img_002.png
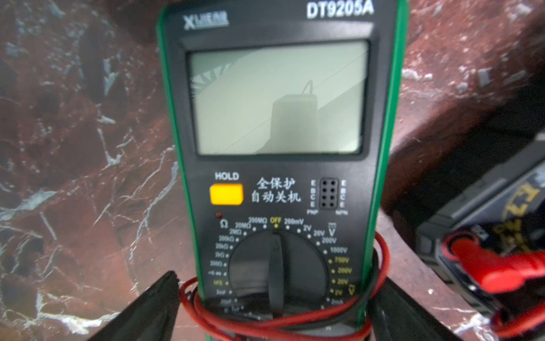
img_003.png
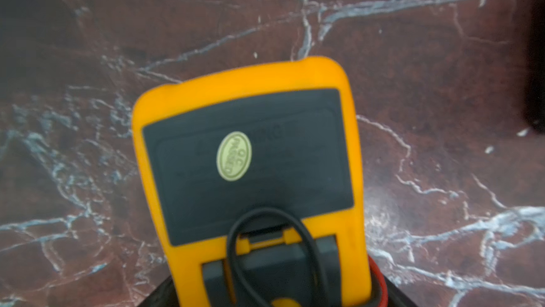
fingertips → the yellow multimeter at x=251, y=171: 60 millimeters
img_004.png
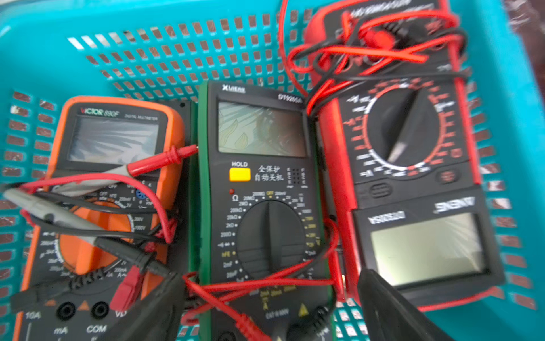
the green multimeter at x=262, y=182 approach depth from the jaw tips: 42 millimeters
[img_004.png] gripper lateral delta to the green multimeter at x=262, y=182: 6 millimeters left
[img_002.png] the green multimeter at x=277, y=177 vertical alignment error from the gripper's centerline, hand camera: 52 millimeters up
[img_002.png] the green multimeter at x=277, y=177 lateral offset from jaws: 2 millimeters right
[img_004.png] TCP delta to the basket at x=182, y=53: 76 millimeters left, 97 millimeters up, 125 millimeters forward
